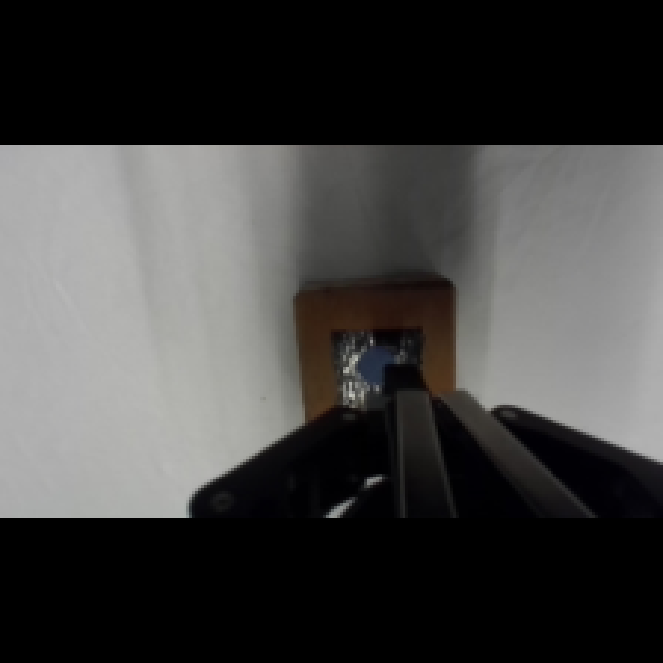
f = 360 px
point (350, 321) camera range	7.8 inches.
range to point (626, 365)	9.2 inches.
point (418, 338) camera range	7.9 inches.
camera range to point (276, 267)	8.9 inches.
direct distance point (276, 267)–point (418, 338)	3.9 inches.
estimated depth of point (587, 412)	9.5 inches.
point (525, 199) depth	8.4 inches.
